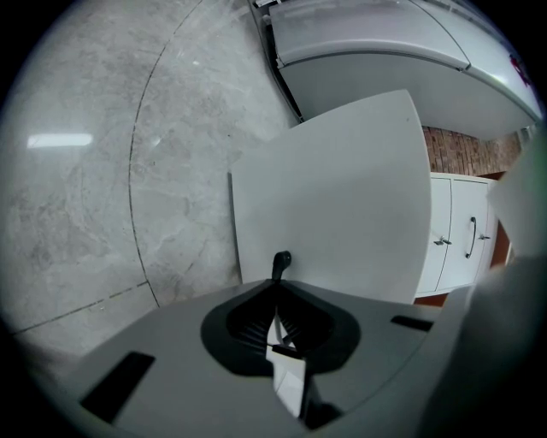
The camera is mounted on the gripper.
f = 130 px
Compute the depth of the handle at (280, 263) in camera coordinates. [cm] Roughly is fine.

11 centimetres

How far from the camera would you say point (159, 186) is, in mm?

88 millimetres

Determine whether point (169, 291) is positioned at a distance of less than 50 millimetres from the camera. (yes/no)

no

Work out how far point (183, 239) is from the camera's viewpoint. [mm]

109 millimetres

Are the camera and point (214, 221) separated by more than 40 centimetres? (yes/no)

no

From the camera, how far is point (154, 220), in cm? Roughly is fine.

9 centimetres

